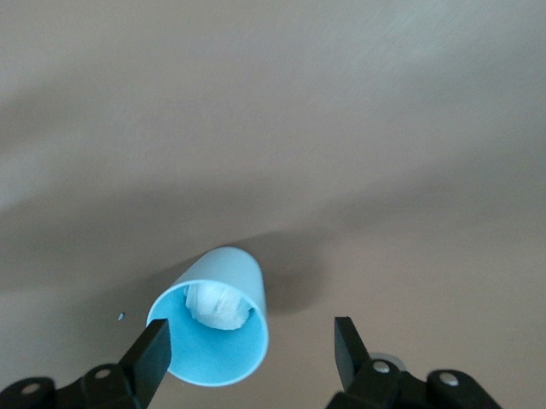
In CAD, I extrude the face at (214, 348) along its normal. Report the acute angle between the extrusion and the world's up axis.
roughly 86 deg
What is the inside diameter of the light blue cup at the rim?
roughly 0.067 m
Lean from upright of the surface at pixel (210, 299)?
roughly 87 deg
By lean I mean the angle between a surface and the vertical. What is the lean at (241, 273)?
roughly 9 deg
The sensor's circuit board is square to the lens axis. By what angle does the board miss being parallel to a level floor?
roughly 14 deg
